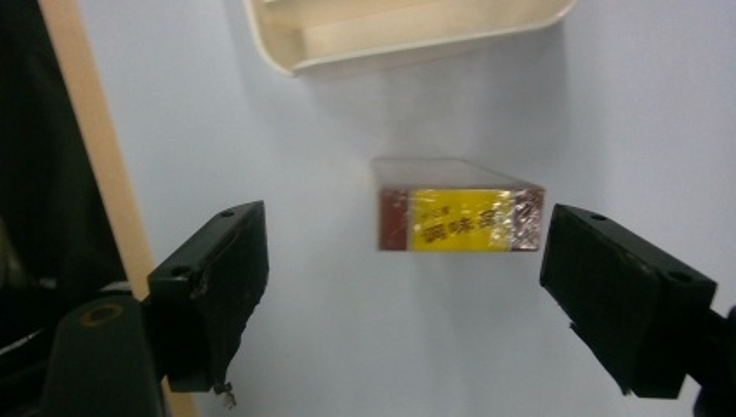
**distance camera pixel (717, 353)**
~6.4 cm

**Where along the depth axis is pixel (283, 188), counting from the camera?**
~25.3 cm

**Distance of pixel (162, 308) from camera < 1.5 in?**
no

